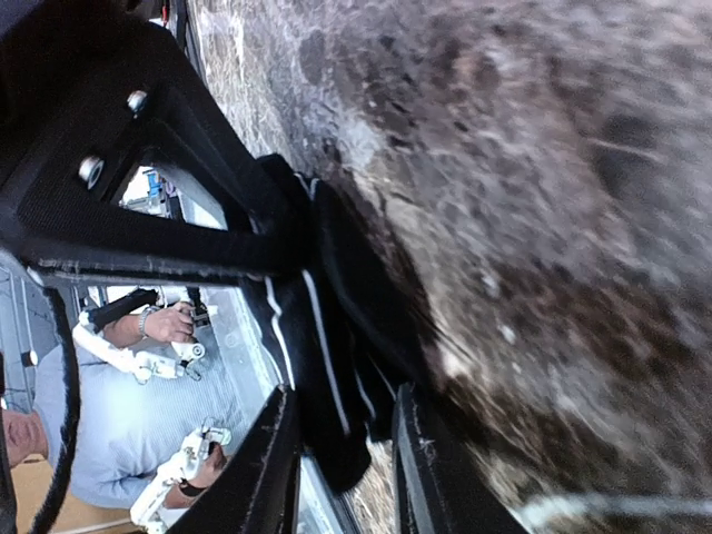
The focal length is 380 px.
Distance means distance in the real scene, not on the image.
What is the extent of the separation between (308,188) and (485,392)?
7.8cm

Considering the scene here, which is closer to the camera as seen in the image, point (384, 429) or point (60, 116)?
point (60, 116)

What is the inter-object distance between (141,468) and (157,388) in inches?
8.91

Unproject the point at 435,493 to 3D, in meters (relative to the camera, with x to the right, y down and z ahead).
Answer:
(0.013, 0.031, 0.046)

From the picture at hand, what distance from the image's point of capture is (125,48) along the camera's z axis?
2.77 inches

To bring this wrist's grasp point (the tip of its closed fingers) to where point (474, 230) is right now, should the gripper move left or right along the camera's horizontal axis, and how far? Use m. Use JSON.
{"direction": "right", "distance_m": 0.020}

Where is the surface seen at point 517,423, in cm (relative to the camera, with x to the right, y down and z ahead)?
(3.1, 2.8, 6.0)

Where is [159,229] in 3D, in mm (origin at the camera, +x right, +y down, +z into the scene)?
(-40, -8, 76)

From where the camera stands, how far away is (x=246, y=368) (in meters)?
0.350

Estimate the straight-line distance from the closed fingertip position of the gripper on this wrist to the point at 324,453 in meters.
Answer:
0.019

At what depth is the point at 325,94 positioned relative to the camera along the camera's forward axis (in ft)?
0.301

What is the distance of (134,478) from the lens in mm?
784

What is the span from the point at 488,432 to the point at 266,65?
134 mm

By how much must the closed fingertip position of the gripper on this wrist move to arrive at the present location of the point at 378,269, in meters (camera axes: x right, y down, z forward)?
(0.007, -0.030, 0.009)

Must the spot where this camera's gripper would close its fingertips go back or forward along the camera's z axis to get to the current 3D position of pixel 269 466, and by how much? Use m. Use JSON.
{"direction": "back", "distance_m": 0.028}

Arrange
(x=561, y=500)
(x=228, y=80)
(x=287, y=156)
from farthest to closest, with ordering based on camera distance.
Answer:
(x=228, y=80) > (x=287, y=156) > (x=561, y=500)

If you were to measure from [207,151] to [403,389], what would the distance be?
75 mm

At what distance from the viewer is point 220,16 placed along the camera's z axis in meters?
0.167

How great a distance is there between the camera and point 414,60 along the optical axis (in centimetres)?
6.0

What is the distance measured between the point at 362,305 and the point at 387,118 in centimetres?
4.1

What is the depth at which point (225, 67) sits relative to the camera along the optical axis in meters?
0.178

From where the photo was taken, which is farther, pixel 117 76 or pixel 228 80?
pixel 228 80

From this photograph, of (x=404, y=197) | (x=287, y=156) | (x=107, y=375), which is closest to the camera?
(x=404, y=197)

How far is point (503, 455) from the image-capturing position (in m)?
0.065

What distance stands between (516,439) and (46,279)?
0.355 feet

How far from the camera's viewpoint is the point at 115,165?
0.080 metres
